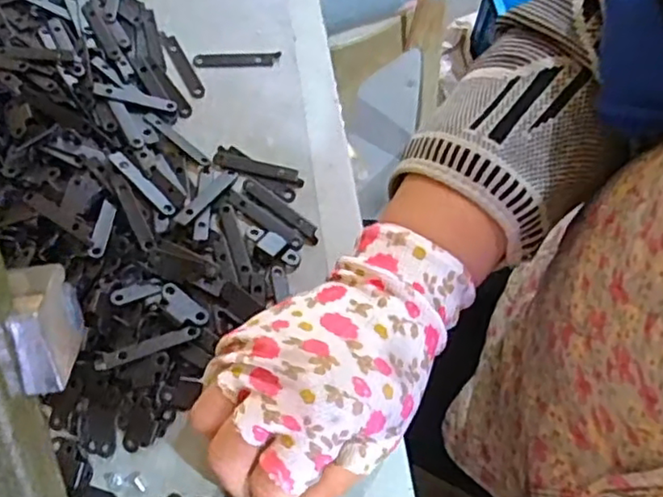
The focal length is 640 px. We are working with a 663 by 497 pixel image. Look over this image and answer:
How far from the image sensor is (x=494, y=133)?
1.043 ft

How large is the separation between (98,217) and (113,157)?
0.04 meters

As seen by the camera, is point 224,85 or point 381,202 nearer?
point 224,85

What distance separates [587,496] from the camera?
27.9cm

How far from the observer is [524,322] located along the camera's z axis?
0.44 m

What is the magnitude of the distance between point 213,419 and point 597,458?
0.17 meters

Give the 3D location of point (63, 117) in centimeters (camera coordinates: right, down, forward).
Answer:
(-15.7, -7.7, 35.7)

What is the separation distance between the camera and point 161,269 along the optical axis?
332 millimetres

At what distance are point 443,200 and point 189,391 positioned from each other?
15.8 cm

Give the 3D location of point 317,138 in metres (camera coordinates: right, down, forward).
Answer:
(-0.010, -0.065, 0.379)

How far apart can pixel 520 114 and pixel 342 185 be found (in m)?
0.10

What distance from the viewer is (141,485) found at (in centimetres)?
30.0

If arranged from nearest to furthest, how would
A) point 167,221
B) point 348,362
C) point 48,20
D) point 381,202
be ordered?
point 348,362
point 167,221
point 48,20
point 381,202

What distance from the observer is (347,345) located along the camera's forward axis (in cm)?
26.9

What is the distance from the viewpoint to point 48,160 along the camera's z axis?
1.135 feet

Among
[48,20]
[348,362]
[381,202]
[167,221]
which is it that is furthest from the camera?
[381,202]

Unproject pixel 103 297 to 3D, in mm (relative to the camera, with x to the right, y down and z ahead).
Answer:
(-119, 25, 319)

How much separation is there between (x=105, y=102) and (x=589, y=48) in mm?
260

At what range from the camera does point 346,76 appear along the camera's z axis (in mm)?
890

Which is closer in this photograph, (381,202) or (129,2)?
(129,2)

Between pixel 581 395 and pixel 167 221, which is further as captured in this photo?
pixel 167 221

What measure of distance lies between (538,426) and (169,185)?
0.23 meters

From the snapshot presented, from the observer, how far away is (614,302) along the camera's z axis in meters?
0.28
